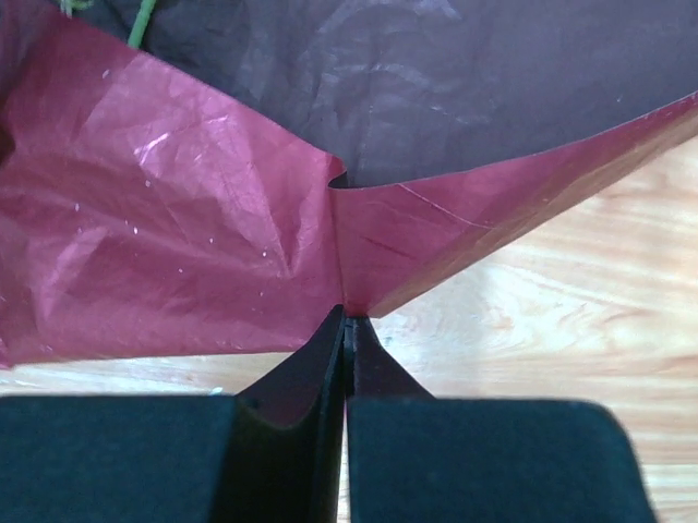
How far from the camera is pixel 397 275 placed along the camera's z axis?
143 mm

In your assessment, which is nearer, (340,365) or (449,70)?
(340,365)

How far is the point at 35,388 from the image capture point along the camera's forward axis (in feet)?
0.674

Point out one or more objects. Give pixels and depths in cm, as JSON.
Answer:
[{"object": "table", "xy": [620, 283], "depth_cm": 25.1}]

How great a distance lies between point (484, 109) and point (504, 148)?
2.2 centimetres

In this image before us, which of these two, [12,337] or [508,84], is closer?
[12,337]

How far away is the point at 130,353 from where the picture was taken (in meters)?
0.203

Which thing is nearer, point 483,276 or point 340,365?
point 340,365

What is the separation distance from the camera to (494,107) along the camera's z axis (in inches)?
9.33

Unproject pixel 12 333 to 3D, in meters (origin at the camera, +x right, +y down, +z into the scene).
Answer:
(-0.137, 0.030, 0.195)

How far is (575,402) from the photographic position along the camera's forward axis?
0.033 metres

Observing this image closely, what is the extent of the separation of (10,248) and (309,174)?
0.124 meters

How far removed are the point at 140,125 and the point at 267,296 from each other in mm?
84

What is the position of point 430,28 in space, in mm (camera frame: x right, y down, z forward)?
(41, -117, 232)

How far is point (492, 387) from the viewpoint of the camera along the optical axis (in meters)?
0.243

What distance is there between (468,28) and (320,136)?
0.097 meters

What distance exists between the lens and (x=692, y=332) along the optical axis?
0.257 meters

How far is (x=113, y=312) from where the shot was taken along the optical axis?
19.8 cm
